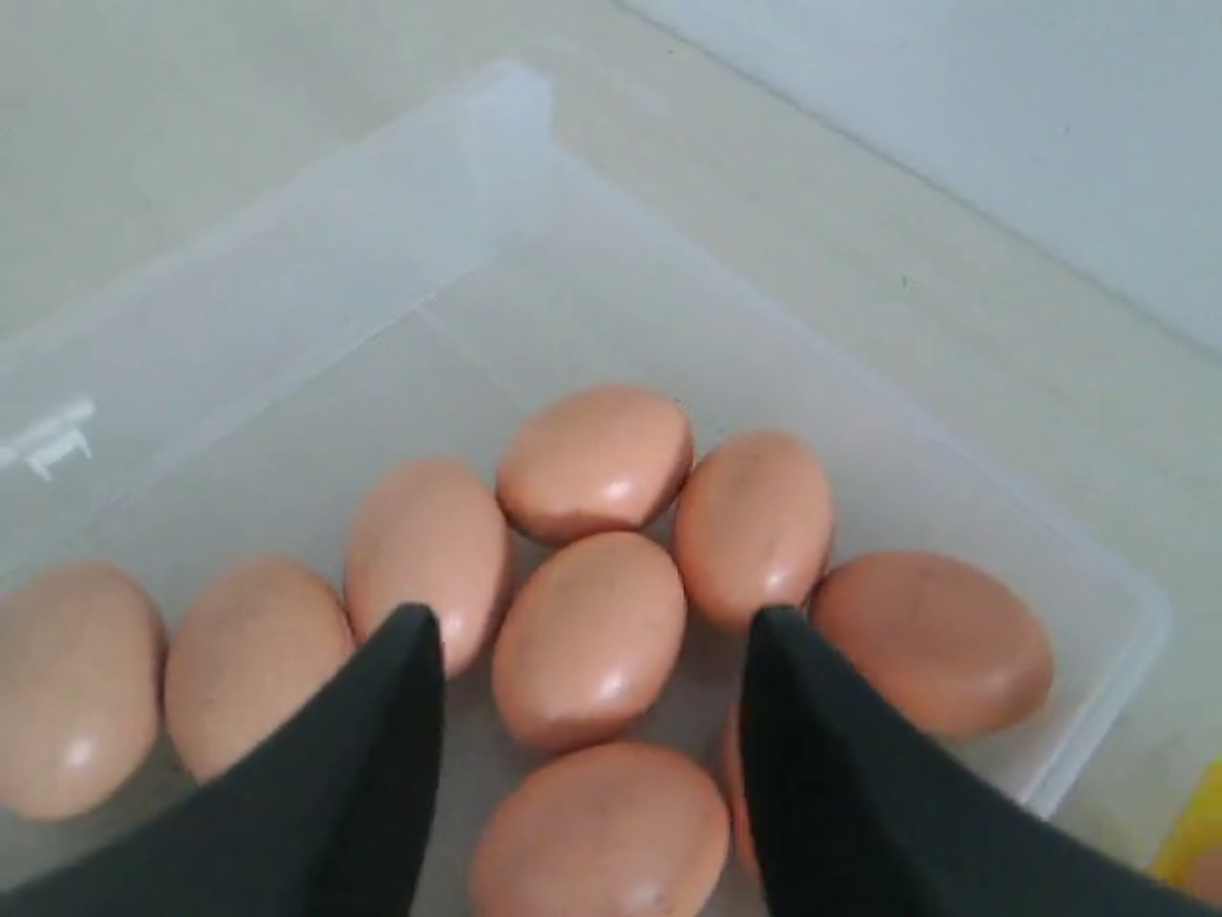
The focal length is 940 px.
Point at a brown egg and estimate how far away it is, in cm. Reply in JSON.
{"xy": [617, 830], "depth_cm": 19.9}
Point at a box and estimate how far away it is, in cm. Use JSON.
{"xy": [447, 277], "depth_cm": 33.1}
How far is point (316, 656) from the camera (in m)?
0.216
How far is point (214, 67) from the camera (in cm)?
40.8
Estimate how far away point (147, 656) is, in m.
0.211
